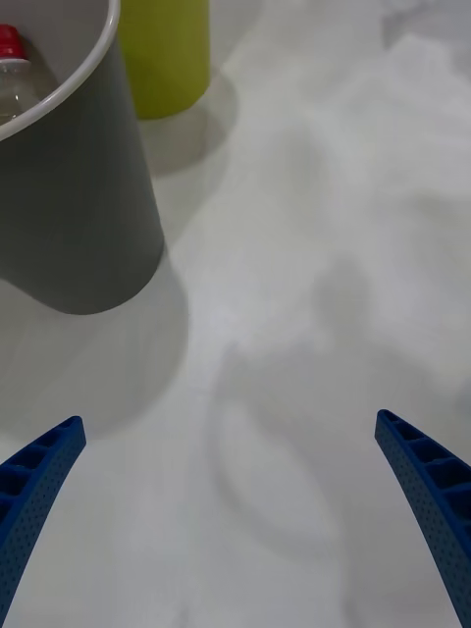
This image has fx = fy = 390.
- Can you tell how far the point at [381, 68] is from the camera?
(1) 10.4 inches
(2) 20.0 inches
- (2) 20.0 inches
- Give me the direct distance from the point at [248, 248] to the point at [381, 68].
(1) 26.6 inches
(2) 13.0 inches
- (2) 13.0 inches
- Compute the depth of the point at [214, 491] in camera coordinates.
(1) 20.6 inches
(2) 12.5 inches
(3) 7.6 inches
(4) 4.6 inches
- (2) 12.5 inches
- the point at [429, 280] further than 6.8 inches from cam
(1) No
(2) Yes
- (2) Yes
- distance from camera to the point at [248, 248]?
(1) 4.3 inches
(2) 8.3 inches
(3) 16.1 inches
- (3) 16.1 inches
- Quick sanity check: the point at [340, 50] more than 8.4 inches out from the camera?
(1) Yes
(2) No
- (1) Yes
